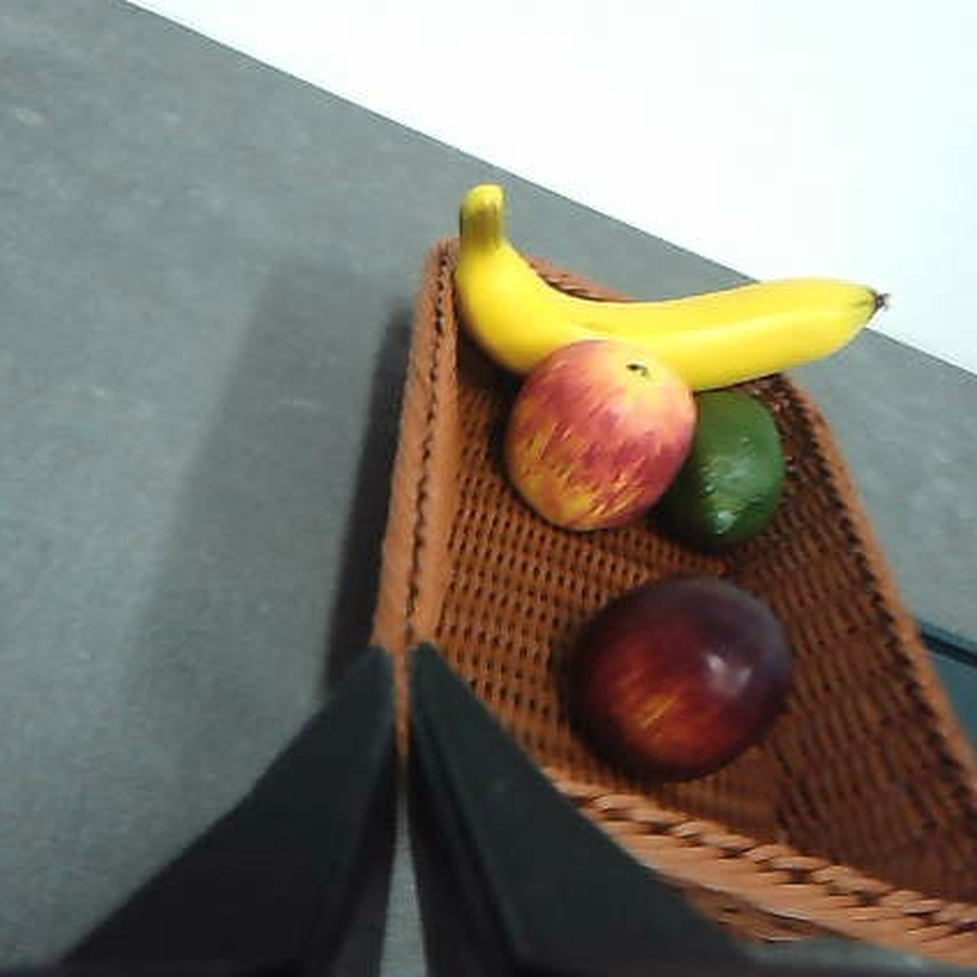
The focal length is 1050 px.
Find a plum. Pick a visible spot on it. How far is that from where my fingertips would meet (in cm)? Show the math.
Where the fingertips would meet: pixel (411, 676), depth ≈ 12.3 cm
Plum: pixel (684, 673), depth ≈ 31.0 cm
Ahead = object depth - fingertip depth = 31.0 - 12.3 = 18.7 cm
Right of the fingertips ≈ 8.2 cm
Down from the fingertips ≈ 4.4 cm
Distance = √(ahead² + right² + down²) = √(18.7² + 8.2² + 4.4²) = 20.9 cm
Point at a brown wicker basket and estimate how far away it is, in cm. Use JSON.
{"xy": [846, 841], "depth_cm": 33.1}
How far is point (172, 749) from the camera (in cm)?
28.8
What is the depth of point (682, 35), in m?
0.693
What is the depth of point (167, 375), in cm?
41.2
